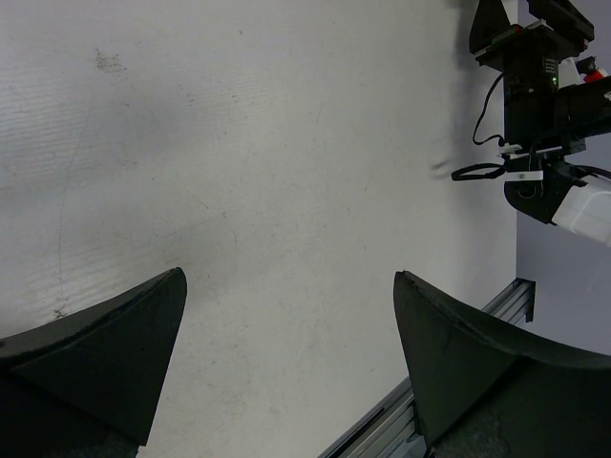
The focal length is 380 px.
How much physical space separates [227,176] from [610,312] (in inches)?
29.71

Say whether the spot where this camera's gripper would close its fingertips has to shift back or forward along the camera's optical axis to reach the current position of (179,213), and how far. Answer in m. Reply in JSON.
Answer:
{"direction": "forward", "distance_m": 0.144}

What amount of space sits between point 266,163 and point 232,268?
9.8cm

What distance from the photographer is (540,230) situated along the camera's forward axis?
72.6cm

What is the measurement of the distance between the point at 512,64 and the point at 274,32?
29.5 cm

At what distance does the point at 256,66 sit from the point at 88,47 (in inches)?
4.98

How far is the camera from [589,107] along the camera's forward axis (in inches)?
14.78

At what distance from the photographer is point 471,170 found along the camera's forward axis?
526mm

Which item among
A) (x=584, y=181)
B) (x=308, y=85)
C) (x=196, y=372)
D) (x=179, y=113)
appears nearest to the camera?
(x=179, y=113)

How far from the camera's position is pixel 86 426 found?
8.2 centimetres

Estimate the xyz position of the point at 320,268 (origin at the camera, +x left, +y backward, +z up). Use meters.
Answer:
(-0.018, -0.397, -0.037)

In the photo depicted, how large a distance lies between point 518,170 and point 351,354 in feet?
0.96

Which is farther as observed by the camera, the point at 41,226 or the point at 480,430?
the point at 41,226

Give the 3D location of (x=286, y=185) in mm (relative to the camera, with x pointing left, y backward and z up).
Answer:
(16, -354, 45)

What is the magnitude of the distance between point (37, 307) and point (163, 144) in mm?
139

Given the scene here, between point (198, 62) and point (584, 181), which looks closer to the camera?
point (198, 62)

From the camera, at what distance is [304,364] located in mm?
404

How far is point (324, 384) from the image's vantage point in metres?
0.43

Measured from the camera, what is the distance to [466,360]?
0.08 m

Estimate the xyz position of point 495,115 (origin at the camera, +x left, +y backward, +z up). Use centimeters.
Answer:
(-30.2, -58.4, 18.4)

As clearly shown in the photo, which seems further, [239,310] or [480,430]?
[239,310]

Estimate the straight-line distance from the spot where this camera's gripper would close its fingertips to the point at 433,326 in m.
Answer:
0.06

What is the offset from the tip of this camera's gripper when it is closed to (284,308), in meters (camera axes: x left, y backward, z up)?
(0.014, -0.226, -0.058)

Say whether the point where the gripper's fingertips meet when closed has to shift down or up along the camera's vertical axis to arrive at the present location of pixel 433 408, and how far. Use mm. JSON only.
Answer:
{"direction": "down", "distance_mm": 32}

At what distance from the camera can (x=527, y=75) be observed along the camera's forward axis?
1.392 ft

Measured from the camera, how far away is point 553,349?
0.07 metres

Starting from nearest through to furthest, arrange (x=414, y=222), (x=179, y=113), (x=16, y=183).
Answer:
1. (x=16, y=183)
2. (x=179, y=113)
3. (x=414, y=222)
